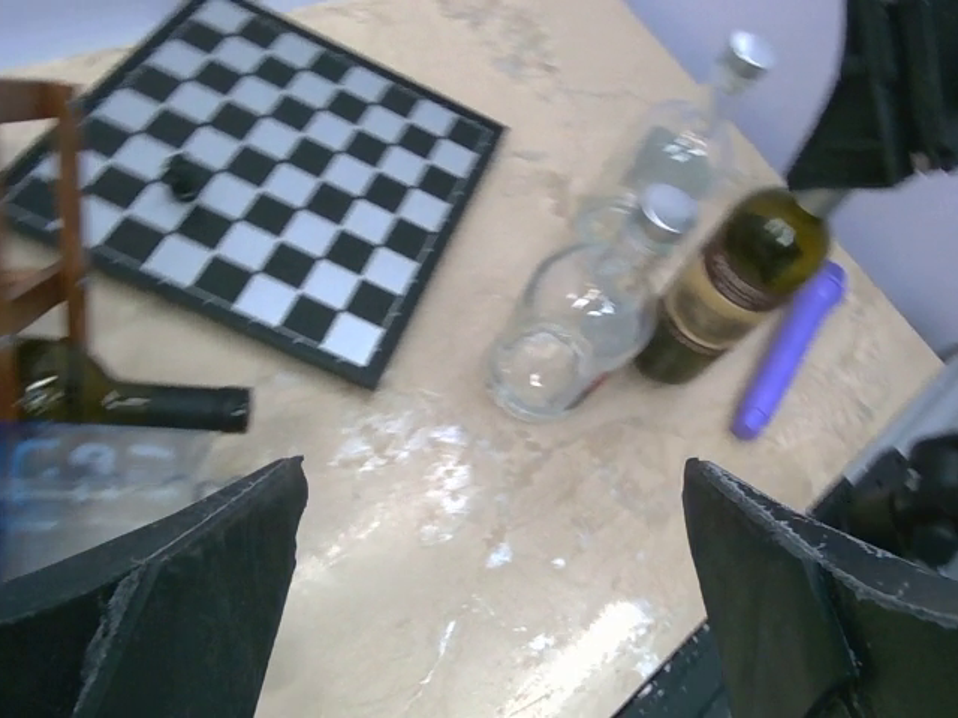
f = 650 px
- How far to the side of the end effector does the wine bottle at (x=71, y=392) lie?
- Left 24.3 cm.
- Please estimate how far the wine bottle at (x=71, y=392) lies ahead of the gripper tips along its pointing axis.
- 14.2 cm.
